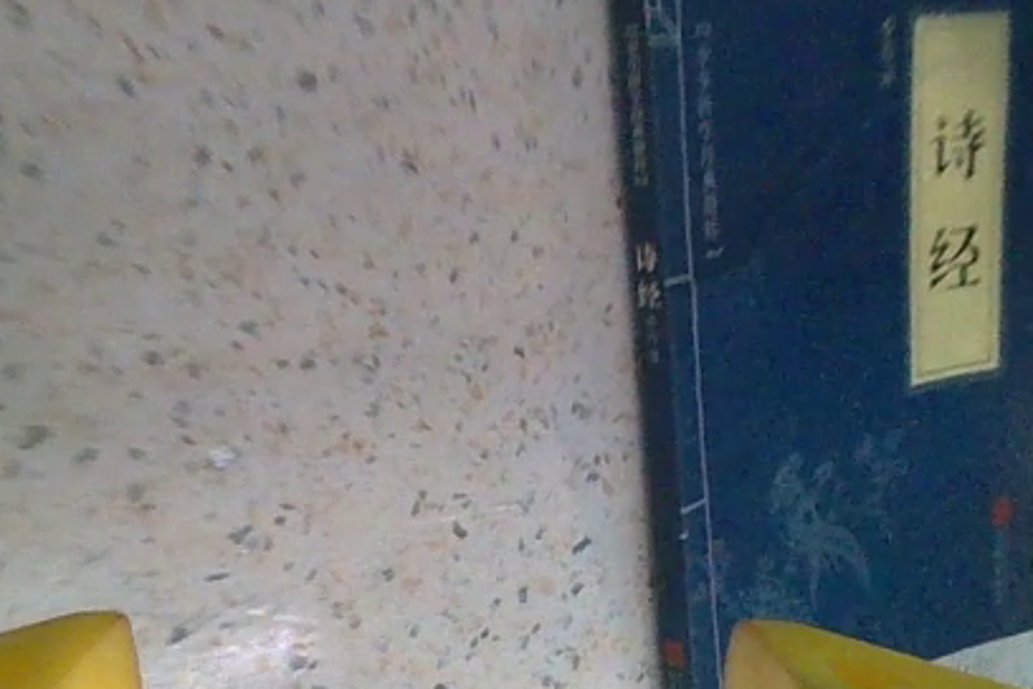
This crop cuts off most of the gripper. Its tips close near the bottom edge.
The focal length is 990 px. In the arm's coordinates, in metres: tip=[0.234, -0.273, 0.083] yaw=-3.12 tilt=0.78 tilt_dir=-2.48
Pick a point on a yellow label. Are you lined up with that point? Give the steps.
Yellow label: at (958, 46)
Where the gripper would land, going straight down: (137, 522)
Gap right in the picture ~ 0.197 m
Gap up in the picture ~ 0.094 m
Picture right, in the arm's axes = (cos(yaw), sin(yaw)) = (cos(-3.12), sin(-3.12)) = (-1.000, -0.022)
Picture up, in the arm's axes = (-sin(yaw), cos(yaw)) = (0.022, -1.000)
Move = gap right * picture right + gap up * picture up = 0.197 * (-1.000, -0.022) + 0.094 * (0.022, -1.000) = (-0.195, -0.098) m
New position = tip + move = (0.234, -0.273) + (-0.195, -0.098) = (0.039, -0.371) m
Length of the move = sqrt((-0.195)**2 + (-0.098)**2) = 0.218 m
Lined up (within 0.02 m)? 0.218 >= 0.02, so no
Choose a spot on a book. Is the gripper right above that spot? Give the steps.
Book: at (829, 115)
Where the gripper would land, going straight down: (137, 522)
Gap right in the picture ~ 0.157 m
Gap up in the picture ~ 0.074 m
Picture right, in the arm's axes = (cos(yaw), sin(yaw)) = (cos(-3.12), sin(-3.12)) = (-1.000, -0.022)
Picture up, in the arm's axes = (-sin(yaw), cos(yaw)) = (0.022, -1.000)
Move = gap right * picture right + gap up * picture up = 0.157 * (-1.000, -0.022) + 0.074 * (0.022, -1.000) = (-0.155, -0.077) m
New position = tip + move = (0.234, -0.273) + (-0.155, -0.077) = (0.079, -0.350) m
Length of the move = sqrt((-0.155)**2 + (-0.077)**2) = 0.173 m
Lined up (within 0.02 m)? 0.173 >= 0.02, so no
